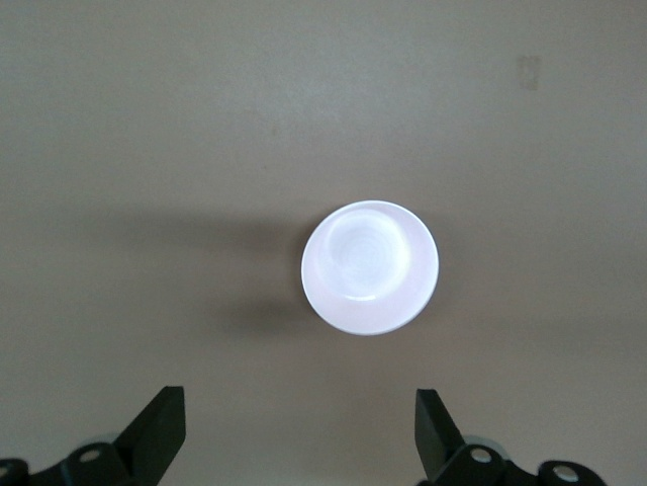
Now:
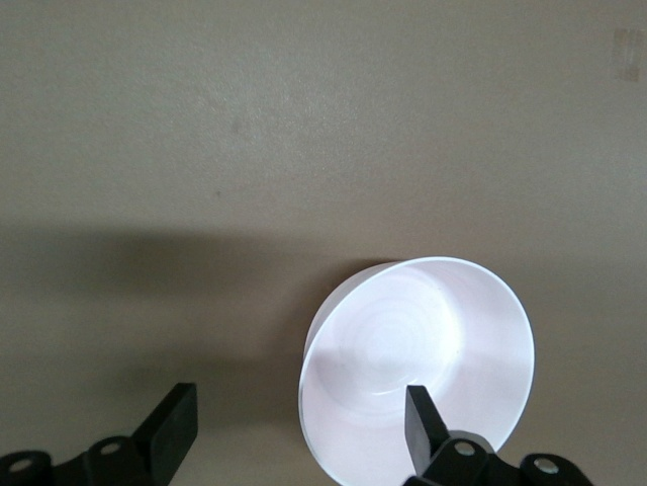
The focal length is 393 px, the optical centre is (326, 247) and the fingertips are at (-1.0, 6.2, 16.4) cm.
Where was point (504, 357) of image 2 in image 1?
[425, 266]
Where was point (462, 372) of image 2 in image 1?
[409, 274]
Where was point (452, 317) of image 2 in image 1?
[403, 241]
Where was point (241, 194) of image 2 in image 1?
[277, 168]
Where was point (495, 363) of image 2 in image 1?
[422, 270]
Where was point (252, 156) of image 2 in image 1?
[283, 146]
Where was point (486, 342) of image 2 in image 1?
[419, 257]
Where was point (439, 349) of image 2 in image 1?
[396, 261]
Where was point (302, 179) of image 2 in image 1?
[311, 159]
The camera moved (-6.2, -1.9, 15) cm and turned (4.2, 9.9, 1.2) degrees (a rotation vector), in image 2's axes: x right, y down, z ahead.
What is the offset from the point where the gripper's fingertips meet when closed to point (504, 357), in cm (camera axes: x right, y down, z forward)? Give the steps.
In image 1: (425, 266)
Lens distortion: small
Corrected for the turn = (425, 266) rotated by (-4.2, -9.9, -1.2) degrees = (356, 293)
Disparity in x = 356 − 504 = -148 px
Pixels from centre = 356 − 326 = 30 px
Depth = (focal length × move right − pixels from centre × move ahead) / disparity = (393 × (-6.2) − 30 × 15) / (-148) = (-2436.6 − 450) / (-148) = -2886.6 / (-148) = 19.5 cm
Right of the camera = (x − centre x) × depth / focal length = (504 − 326) × 19.5 / 393 = 8.8 cm
Down from the camera = (y − centre y) × depth / focal length = (357 − 247) × 19.5 / 393 = 5.5 cm
Offset = (right, down, depth) − fingertips = (8.8, 5.5, 19.5) − (-1.0, 6.2, 16.4) = (9.8, -0.7, 3.1) cm
Would closing now pinch that exact spot? no
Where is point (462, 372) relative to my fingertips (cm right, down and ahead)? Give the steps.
In image 1: (409, 274)
Lens distortion: small
Corrected for the turn = (409, 274) rotated by (-4.2, -9.9, -1.2) degrees = (341, 301)
Disparity in x = 341 − 462 = -121 px
Pixels from centre = 341 − 326 = 15 px
Depth = (focal length × move right − pixels from centre × move ahead) / disparity = (393 × (-6.2) − 15 × 15) / (-121) = (-2436.6 − 225) / (-121) = -2661.6 / (-121) = 22.0 cm
Right of the camera = (x − centre x) × depth / focal length = (462 − 326) × 22.0 / 393 = 7.6 cm
Down from the camera = (y − centre y) × depth / focal length = (372 − 247) × 22.0 / 393 = 7.0 cm
Offset = (right, down, depth) − fingertips = (7.6, 7.0, 22.0) − (-1.0, 6.2, 16.4) = (8.6, 0.8, 5.6) cm
Would closing now pinch that exact spot? no
